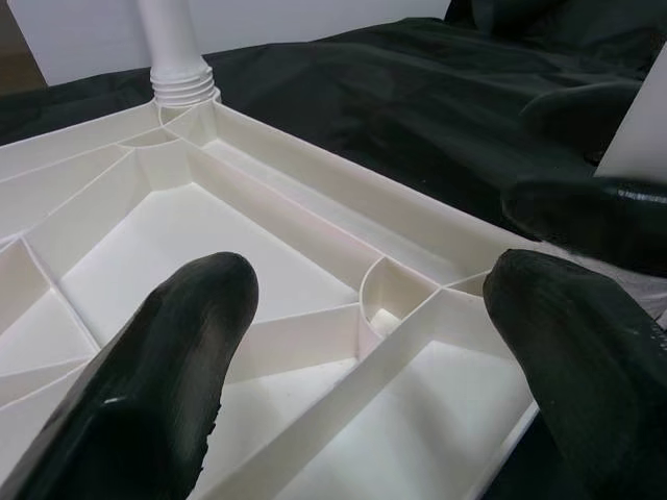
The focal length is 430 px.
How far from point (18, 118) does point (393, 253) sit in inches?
12.73

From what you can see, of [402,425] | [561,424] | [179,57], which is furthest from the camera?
[179,57]

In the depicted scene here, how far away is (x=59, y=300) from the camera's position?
0.600 ft

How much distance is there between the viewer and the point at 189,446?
0.067 m

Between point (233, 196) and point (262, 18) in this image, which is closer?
point (233, 196)

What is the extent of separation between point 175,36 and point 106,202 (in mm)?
133

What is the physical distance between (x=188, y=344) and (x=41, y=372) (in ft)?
0.376

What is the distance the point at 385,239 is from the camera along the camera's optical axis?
22.4 cm

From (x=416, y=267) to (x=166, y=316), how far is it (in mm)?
153

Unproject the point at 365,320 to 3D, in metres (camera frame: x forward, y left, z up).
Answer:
(0.162, -0.010, -0.027)

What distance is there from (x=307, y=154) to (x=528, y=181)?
15.2 centimetres

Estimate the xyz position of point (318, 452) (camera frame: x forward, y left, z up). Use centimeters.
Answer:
(13.6, 0.7, -6.6)

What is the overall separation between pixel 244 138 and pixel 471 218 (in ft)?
0.553

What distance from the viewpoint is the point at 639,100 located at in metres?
0.124

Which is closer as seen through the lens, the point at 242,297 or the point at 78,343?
the point at 242,297

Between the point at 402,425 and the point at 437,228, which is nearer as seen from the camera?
the point at 402,425

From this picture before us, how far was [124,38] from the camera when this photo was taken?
1.434 ft

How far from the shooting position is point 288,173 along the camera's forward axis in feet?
0.885

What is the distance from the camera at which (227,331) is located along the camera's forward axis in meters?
0.085

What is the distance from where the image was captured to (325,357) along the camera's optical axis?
0.165 metres

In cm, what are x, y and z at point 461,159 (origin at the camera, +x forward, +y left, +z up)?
(29.4, -8.4, 6.1)

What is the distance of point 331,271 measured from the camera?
203 millimetres

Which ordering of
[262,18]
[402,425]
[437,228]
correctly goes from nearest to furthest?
[402,425]
[437,228]
[262,18]
